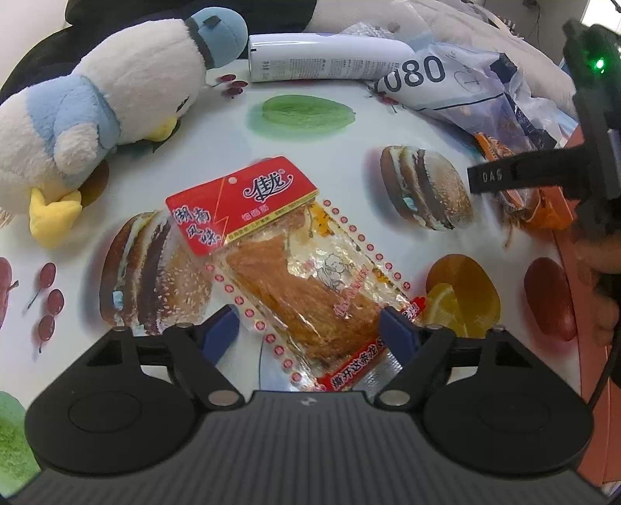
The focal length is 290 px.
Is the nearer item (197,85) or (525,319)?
(525,319)

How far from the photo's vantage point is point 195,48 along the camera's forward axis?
18.3 centimetres

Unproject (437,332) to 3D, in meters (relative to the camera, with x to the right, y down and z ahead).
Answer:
(0.046, 0.032, 0.094)

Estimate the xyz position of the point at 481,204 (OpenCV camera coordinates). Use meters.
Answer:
(0.154, -0.036, 0.229)

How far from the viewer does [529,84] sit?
0.40 meters

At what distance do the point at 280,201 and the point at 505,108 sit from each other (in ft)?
0.83

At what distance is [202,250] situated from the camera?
0.573 ft

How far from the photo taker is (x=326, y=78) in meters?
0.30

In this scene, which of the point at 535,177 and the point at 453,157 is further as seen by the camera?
the point at 453,157

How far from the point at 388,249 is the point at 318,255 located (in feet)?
0.16

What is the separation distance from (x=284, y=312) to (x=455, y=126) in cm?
28.6

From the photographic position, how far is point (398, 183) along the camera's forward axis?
227 millimetres

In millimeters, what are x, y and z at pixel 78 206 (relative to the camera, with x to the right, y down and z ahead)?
(-154, -25, 146)

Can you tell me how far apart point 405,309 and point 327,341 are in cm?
5.3

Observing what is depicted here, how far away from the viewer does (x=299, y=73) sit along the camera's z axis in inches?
11.19

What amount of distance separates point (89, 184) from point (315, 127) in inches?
8.41

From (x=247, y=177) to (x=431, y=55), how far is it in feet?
0.80

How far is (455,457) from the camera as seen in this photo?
0.126 feet

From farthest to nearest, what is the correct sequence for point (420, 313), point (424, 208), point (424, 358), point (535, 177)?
1. point (424, 208)
2. point (420, 313)
3. point (535, 177)
4. point (424, 358)

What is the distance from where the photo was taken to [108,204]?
18.9 centimetres

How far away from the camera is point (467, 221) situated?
8.53 inches

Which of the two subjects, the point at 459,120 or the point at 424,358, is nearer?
the point at 424,358

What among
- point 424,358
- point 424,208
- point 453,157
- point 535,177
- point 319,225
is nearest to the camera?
point 424,358
